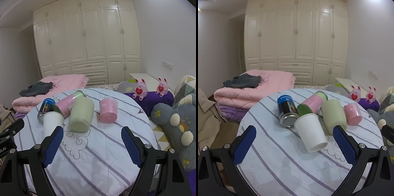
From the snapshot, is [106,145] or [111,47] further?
[111,47]

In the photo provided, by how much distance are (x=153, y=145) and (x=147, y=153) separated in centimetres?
21.3

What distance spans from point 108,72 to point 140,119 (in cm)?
184.8

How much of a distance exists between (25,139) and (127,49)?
214.0cm

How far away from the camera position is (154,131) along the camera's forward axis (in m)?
0.607

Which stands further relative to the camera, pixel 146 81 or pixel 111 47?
pixel 111 47

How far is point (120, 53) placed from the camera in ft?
5.966

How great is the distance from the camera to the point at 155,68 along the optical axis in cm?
133.3

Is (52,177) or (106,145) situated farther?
(106,145)

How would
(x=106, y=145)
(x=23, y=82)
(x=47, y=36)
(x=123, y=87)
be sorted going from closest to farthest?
(x=106, y=145)
(x=123, y=87)
(x=47, y=36)
(x=23, y=82)

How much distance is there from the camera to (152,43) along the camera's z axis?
1244mm

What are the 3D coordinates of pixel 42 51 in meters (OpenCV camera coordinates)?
(-1.271, -1.129, 1.737)

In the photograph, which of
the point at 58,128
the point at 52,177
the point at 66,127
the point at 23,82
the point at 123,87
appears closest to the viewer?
the point at 58,128

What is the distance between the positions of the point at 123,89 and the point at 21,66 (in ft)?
10.287

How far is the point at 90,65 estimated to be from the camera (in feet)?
6.428

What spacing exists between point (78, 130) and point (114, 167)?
151 millimetres

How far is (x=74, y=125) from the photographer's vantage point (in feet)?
0.849

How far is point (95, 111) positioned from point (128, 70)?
1.904 metres

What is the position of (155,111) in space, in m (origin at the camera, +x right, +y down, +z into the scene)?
(0.471, 0.099, 0.654)

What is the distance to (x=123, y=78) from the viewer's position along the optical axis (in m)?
2.084

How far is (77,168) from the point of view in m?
0.170

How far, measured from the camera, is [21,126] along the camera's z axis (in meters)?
0.118

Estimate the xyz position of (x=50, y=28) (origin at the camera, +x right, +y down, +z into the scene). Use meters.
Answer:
(-1.033, -1.601, 1.475)
